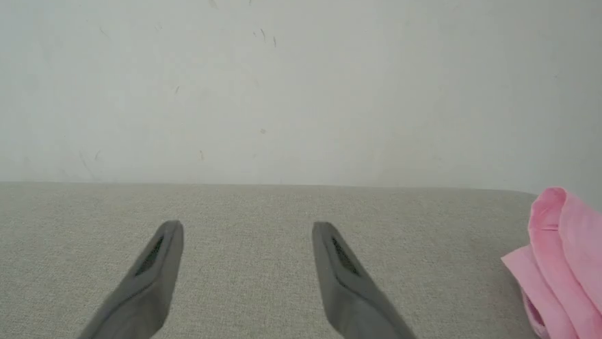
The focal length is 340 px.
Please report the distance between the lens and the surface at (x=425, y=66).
Somewhere near 0.57 m.
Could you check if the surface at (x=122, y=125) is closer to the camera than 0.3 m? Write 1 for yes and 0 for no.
0
